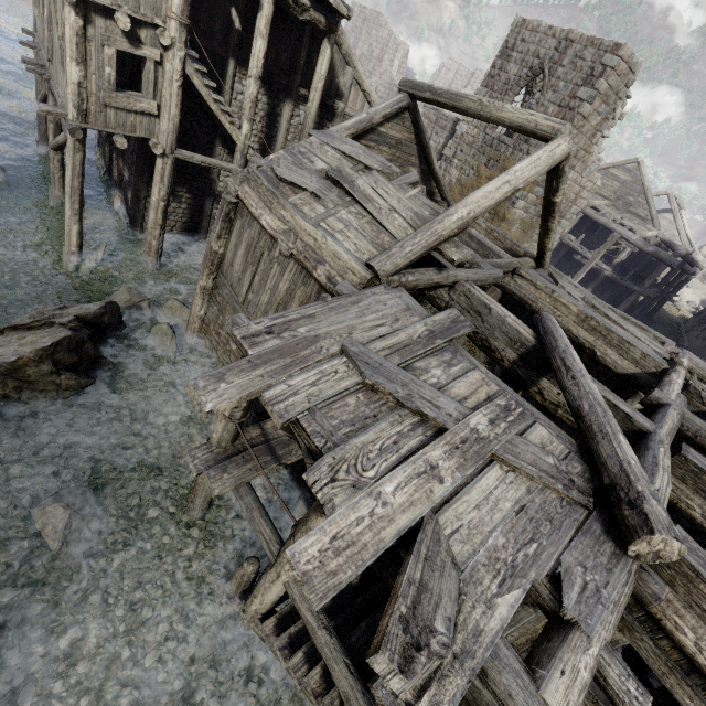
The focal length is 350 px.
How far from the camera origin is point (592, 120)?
15578 mm

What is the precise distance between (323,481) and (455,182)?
20725mm

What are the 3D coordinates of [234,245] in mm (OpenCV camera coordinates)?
(-2997, -2718, 8922)

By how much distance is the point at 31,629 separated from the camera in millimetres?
5559

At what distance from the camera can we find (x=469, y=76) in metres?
42.6

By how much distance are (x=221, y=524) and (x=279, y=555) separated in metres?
3.25

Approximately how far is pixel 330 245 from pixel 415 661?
5.89 meters

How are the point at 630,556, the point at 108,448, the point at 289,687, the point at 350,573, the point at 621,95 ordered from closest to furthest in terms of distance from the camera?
the point at 350,573 → the point at 630,556 → the point at 289,687 → the point at 108,448 → the point at 621,95

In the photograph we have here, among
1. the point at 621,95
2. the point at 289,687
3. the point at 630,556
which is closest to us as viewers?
the point at 630,556

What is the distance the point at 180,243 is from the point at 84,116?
227 inches

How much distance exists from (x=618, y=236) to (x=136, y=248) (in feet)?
77.4

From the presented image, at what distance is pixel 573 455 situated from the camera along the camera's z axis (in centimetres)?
422

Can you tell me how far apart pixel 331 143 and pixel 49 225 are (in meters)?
11.8

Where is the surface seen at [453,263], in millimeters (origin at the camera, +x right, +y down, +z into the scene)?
(1825, -1626, 6383)

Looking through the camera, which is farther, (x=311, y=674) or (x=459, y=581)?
(x=311, y=674)

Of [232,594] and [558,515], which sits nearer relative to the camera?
[558,515]

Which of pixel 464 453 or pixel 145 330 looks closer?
pixel 464 453

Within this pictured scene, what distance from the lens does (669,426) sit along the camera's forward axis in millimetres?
5926

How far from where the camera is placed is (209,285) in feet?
32.3

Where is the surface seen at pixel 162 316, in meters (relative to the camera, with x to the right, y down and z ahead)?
(-6.04, -1.17, 11.20)

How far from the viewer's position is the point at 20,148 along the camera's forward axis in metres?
16.3

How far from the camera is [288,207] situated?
7211 millimetres

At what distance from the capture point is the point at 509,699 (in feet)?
8.64
